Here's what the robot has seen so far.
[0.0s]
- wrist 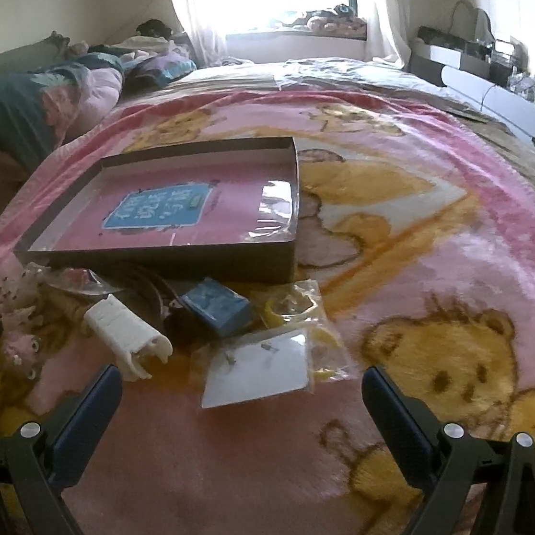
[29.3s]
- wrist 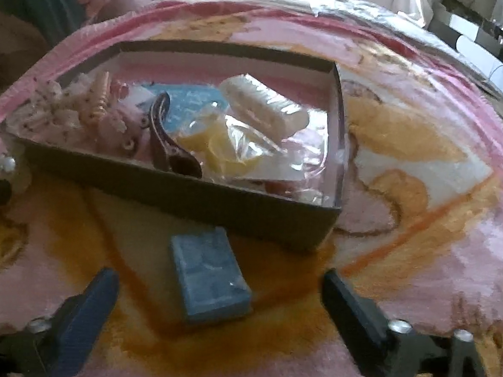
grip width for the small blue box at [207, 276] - 2.8 centimetres
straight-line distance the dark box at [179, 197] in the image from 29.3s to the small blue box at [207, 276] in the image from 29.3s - 5.2 centimetres
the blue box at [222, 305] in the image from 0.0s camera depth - 18.7 centimetres
